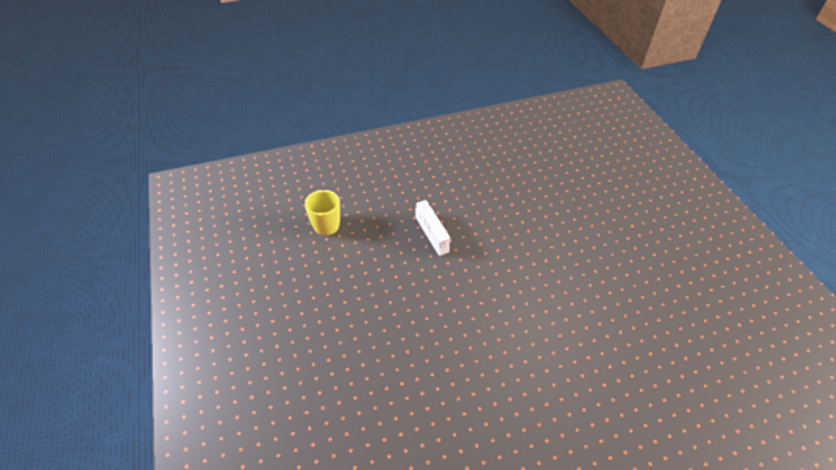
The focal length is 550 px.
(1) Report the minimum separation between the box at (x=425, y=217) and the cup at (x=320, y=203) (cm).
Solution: 11.1 centimetres.
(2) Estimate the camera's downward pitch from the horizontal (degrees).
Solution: 50°.
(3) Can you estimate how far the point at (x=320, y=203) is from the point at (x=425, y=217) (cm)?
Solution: 15.5 centimetres.
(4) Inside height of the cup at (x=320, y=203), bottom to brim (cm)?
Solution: 4.6 centimetres.
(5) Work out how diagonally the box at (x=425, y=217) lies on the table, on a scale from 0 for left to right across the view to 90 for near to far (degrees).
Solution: 66°.
